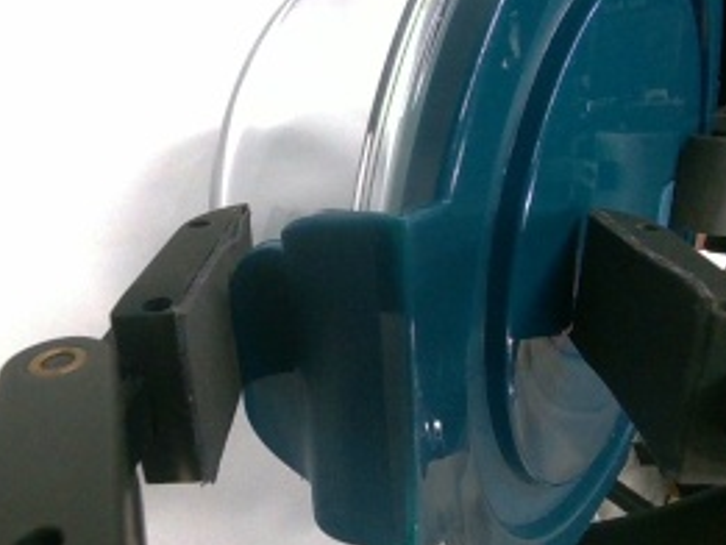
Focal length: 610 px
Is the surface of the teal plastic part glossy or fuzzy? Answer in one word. Glossy
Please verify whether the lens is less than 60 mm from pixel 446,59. nope
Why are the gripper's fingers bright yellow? The gripper's fingers aren't yellow; they're black or dark grey.
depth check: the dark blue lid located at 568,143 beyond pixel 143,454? yep
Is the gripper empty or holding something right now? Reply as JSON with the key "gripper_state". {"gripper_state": "holding something"}
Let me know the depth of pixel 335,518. 97 mm
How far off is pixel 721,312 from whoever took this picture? 75 mm
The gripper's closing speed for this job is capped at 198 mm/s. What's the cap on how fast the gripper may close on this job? The gripper's closing speed is capped at 198 mm/s.
